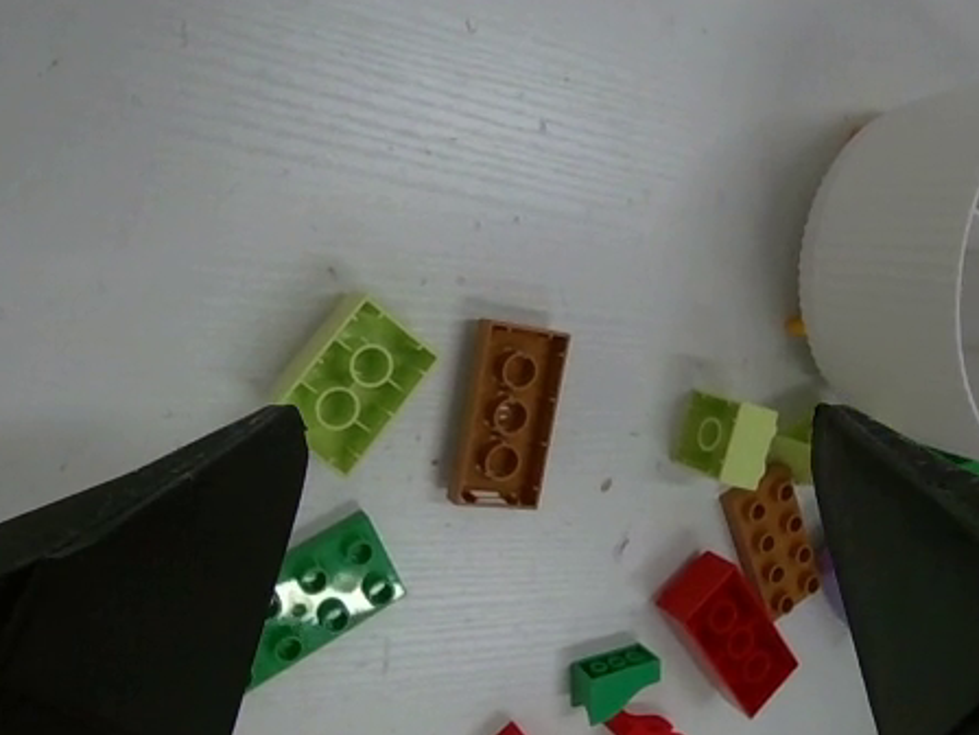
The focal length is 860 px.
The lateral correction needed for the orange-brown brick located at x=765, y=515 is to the right.
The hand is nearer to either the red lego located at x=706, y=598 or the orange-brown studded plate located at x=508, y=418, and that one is the orange-brown studded plate.
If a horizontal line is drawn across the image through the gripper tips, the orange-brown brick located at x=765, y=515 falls below it.
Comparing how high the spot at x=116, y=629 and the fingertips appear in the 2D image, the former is lower.
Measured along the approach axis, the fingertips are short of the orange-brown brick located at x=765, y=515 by 8.5 centimeters.
